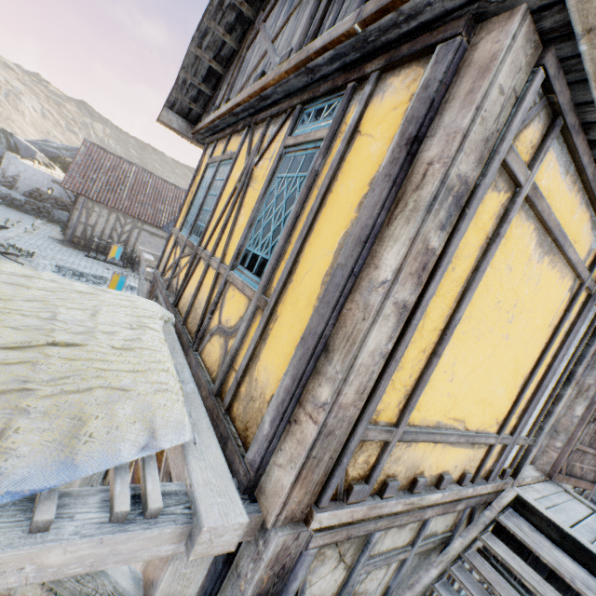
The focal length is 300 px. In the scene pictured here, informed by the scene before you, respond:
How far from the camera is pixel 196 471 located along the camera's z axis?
5.66 feet

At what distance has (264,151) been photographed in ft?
10.9

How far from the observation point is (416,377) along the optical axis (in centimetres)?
193

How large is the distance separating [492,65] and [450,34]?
0.36 metres

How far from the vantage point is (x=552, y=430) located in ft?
14.9

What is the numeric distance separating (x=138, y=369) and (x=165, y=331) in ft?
3.98

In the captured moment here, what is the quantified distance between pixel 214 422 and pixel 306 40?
3254 mm

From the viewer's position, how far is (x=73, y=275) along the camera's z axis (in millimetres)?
12836

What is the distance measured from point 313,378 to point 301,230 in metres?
1.07

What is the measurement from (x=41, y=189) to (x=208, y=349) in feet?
85.3

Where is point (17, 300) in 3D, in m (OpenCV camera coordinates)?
(-2.36, 0.02, 2.51)

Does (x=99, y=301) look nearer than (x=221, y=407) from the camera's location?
No

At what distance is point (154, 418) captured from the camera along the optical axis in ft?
6.16

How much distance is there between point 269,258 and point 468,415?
2.16 meters

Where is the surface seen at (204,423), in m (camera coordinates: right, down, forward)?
(-0.68, 0.91, 2.18)

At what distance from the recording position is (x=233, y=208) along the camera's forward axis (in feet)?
11.8

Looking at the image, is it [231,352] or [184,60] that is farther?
[184,60]

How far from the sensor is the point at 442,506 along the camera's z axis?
267 cm

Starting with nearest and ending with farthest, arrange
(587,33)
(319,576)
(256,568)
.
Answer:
(587,33) → (256,568) → (319,576)

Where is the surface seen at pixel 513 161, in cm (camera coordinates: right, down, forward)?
(121, -76, 167)

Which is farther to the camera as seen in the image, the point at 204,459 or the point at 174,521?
the point at 204,459

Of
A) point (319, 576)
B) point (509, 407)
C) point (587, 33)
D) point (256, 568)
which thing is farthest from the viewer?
point (509, 407)

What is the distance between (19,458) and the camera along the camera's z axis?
127cm
